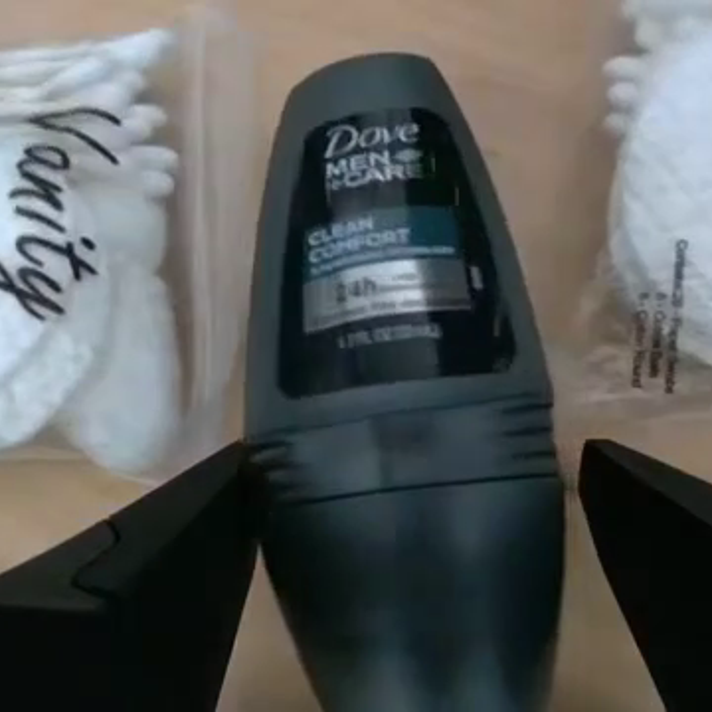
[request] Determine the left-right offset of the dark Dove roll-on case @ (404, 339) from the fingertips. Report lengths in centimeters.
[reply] left by 0.5
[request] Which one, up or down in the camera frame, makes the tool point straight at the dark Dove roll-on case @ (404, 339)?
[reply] up
